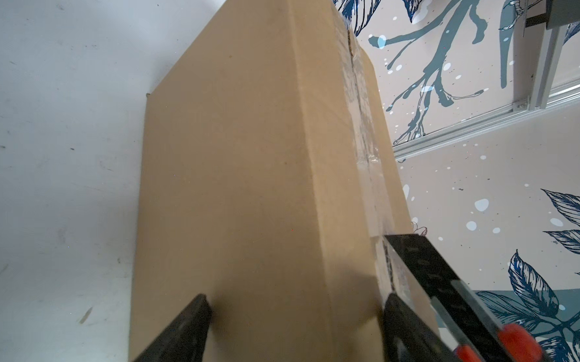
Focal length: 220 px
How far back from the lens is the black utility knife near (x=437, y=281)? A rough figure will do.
roughly 102 millimeters

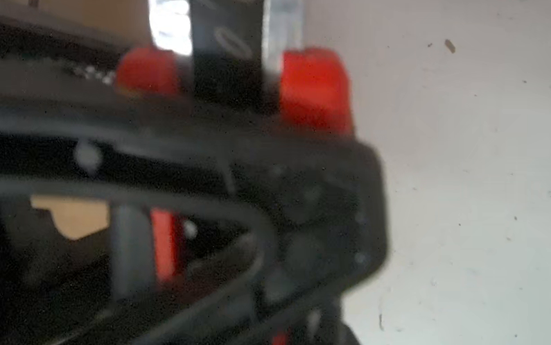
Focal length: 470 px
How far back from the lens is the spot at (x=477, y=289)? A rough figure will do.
roughly 302 millimeters

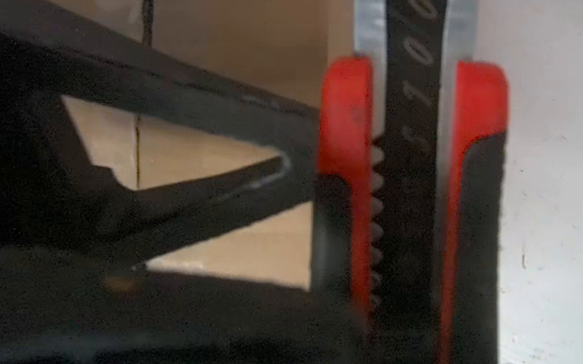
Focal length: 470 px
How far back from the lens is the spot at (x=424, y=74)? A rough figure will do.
roughly 68 millimeters

